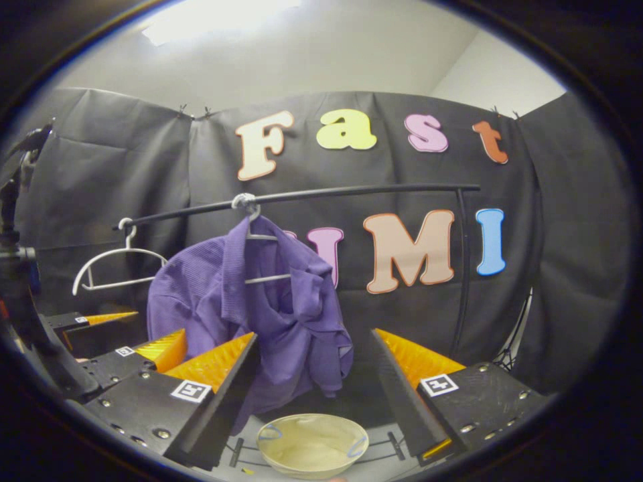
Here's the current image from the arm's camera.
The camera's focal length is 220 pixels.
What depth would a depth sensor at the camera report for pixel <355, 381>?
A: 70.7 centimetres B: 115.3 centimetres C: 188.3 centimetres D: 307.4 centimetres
A
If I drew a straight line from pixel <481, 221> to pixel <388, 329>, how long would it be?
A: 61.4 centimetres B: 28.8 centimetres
A
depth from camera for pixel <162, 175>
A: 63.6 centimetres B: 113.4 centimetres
A
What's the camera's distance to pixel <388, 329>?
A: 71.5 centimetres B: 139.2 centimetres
A
